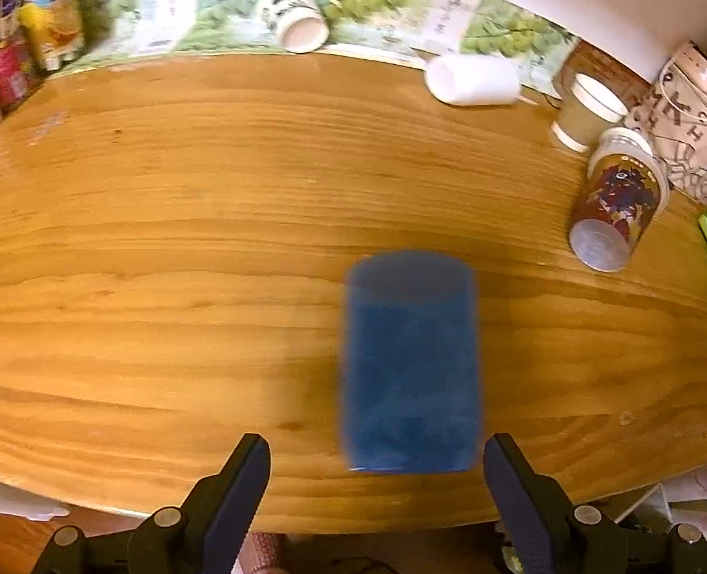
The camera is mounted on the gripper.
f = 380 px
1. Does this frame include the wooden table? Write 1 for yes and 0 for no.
1
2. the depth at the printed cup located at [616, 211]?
It's about 250 millimeters away.
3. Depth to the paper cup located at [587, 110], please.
I'd say 333 millimeters.
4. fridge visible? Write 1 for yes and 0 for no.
0
